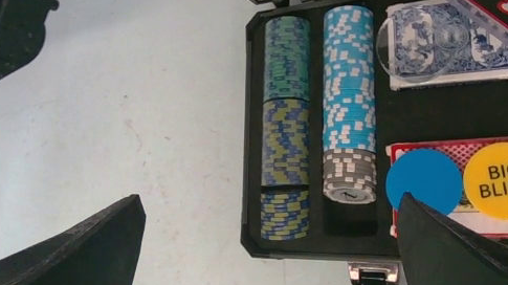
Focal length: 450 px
Give the pixel coordinates of a blue button. Answer: (424, 178)
At which pixel can you see the red deck, and how far away, in millimetres? Answer: (495, 223), 290 millimetres
Can the camera see the metal latch right now? Answer: Yes
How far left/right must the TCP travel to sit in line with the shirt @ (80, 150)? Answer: I can't find the shirt in this picture.
How far forward until the jaws are level with the blue deck? Answer: 179 millimetres
